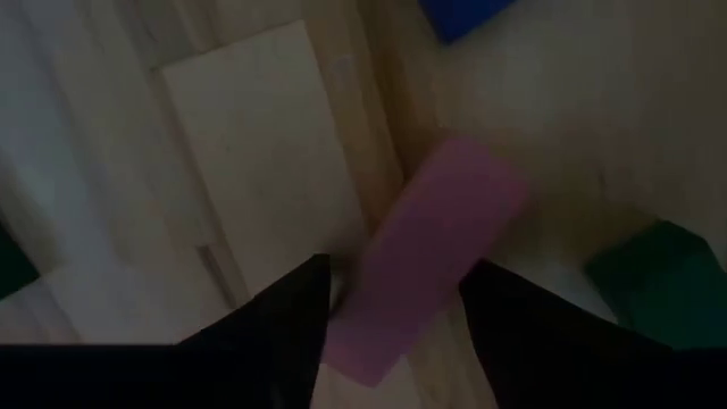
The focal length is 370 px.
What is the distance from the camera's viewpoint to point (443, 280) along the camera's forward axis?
0.299 feet

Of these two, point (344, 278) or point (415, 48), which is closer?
point (415, 48)

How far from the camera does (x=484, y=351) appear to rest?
92 mm

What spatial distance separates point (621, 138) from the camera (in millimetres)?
79

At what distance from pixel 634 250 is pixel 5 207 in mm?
163

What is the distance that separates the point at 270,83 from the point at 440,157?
0.04 metres

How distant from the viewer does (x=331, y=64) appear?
78mm

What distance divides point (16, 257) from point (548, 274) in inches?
5.82

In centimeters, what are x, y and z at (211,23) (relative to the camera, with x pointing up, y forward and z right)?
(3.9, 7.7, -3.3)

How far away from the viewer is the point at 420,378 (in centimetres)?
10.9

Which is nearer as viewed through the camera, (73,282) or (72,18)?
(72,18)

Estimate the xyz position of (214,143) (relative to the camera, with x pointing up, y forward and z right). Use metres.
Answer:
(0.015, 0.087, -0.036)

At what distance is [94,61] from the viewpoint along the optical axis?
0.08 meters

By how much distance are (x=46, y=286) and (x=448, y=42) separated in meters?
0.13

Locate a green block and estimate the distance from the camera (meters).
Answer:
[666,283], 0.081 meters

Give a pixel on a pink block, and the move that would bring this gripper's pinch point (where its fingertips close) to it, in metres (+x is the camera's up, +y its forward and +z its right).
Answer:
(426,256), offset (0.007, -0.020, 0.004)

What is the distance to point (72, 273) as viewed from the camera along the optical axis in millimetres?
106

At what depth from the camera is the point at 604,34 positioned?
0.07 metres
